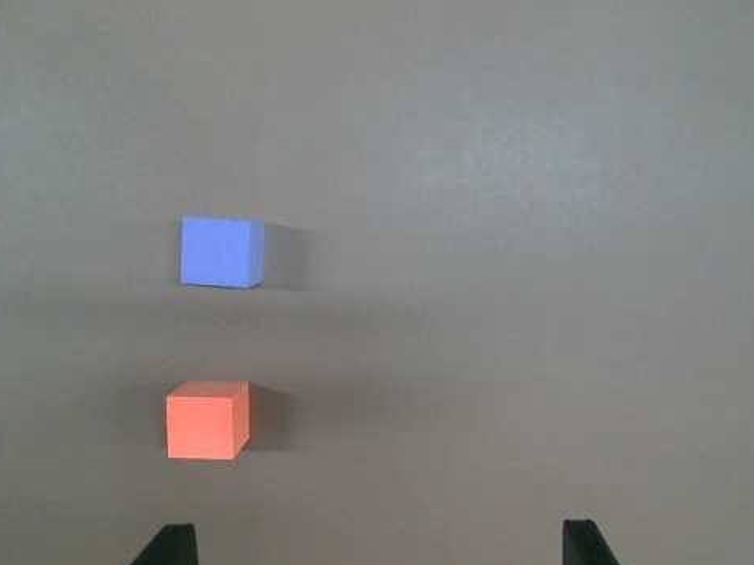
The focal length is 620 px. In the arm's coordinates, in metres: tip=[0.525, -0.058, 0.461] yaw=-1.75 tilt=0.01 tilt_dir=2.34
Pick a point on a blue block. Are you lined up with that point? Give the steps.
Blue block: pixel (223, 248)
Spot straight below the gripper: (409, 309)
Gap right in the picture ≈ -0.164 m
Gap up in the picture ≈ 0.064 m
Picture right, in the arm's axes = (cos(yaw), sin(yaw)) = (cos(-1.75), sin(-1.75)) = (-0.178, -0.984)
Picture up, in the arm's axes = (-sin(yaw), cos(yaw)) = (0.984, -0.178)
Move = gap right × picture right + gap up × picture up = -0.164 × (-0.178, -0.984) + 0.064 × (0.984, -0.178) = (0.092, 0.150) m
New position = tip + move = (0.525, -0.058) + (0.092, 0.150) = (0.617, 0.092) m
Distance to move = √(0.092² + 0.150²) = 0.176 m
Lined up (within 0.02 m)? 0.176 ≥ 0.02, so no
